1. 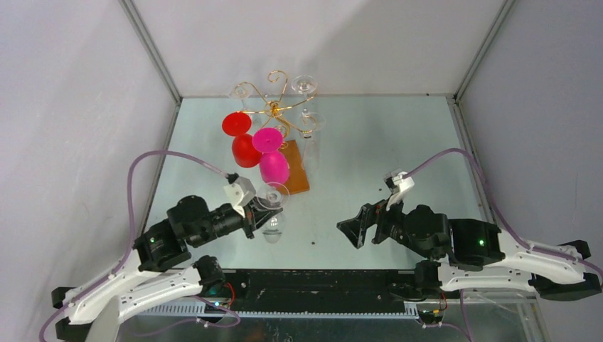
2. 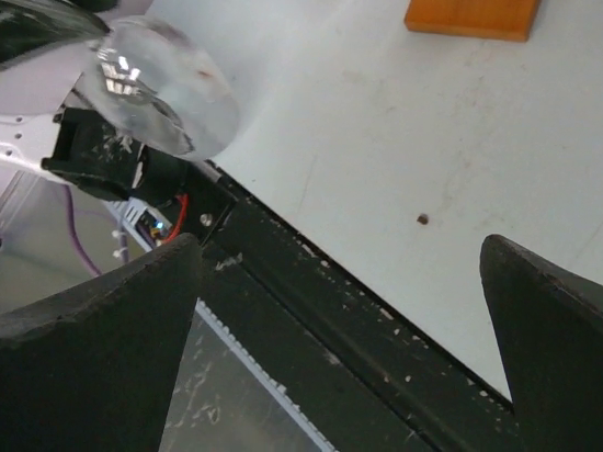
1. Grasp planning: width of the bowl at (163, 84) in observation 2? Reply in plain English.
The width of the bowl at (163, 84) in observation 2 is 6.4 centimetres.
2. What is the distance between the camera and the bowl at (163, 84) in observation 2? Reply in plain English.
The bowl at (163, 84) in observation 2 lies at roughly 25.4 centimetres from the camera.
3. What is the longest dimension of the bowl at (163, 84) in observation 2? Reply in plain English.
The longest side of the bowl at (163, 84) in observation 2 is approximately 9.8 centimetres.
